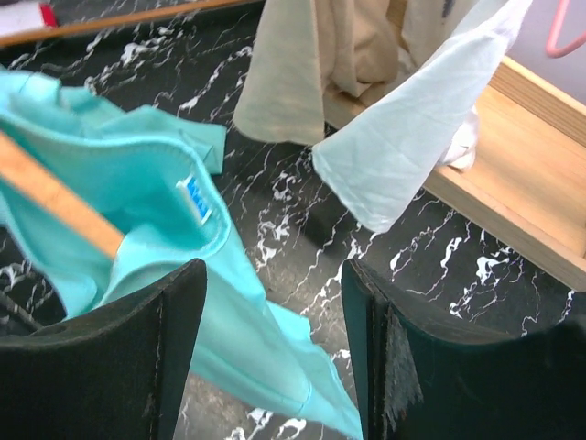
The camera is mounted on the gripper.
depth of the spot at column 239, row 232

approx. 483 mm

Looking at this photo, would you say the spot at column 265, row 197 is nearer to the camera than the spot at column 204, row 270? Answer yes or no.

no

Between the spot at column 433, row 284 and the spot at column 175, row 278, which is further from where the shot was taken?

the spot at column 433, row 284

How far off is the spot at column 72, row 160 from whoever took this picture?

approx. 156 mm

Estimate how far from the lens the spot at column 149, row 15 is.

approx. 534 mm

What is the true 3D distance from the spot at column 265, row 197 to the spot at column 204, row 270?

approx. 351 mm

